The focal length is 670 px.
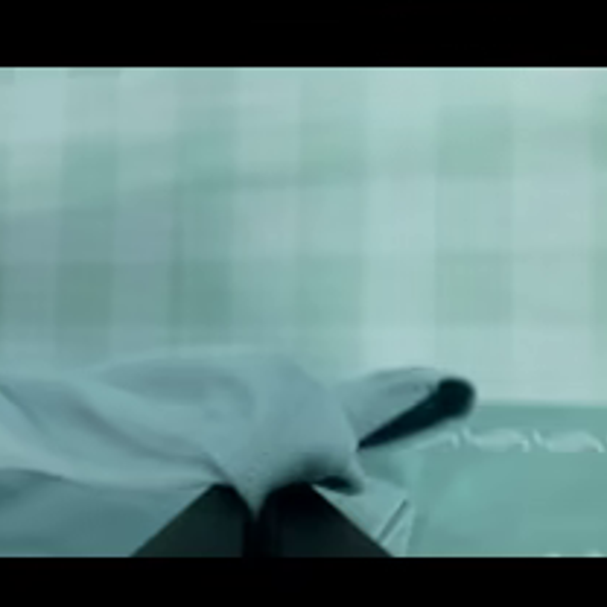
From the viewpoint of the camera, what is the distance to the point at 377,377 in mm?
379

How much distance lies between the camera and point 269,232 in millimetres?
405

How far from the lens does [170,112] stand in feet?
1.400

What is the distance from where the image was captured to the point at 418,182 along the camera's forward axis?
0.390 m

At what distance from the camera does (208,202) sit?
0.415 m

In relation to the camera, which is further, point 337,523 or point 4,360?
point 4,360

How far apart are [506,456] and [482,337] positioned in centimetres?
6.5

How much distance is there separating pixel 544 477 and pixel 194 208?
0.827ft

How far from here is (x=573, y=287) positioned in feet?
1.198

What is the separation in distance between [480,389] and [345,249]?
10.9 centimetres

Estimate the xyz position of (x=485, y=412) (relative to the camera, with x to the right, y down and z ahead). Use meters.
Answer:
(0.098, 0.059, 0.365)

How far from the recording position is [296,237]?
40.1 cm

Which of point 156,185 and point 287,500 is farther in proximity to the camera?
point 156,185

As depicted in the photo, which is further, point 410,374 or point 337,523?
point 410,374

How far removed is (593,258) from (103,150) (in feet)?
0.979

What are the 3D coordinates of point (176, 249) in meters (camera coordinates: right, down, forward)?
(-0.079, -0.034, 0.416)

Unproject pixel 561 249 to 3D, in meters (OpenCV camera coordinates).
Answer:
(0.136, -0.028, 0.369)

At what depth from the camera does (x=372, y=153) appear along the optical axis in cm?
39.8

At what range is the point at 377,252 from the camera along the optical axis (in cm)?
39.0

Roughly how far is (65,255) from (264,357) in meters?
0.152

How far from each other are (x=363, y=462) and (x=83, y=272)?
0.705ft
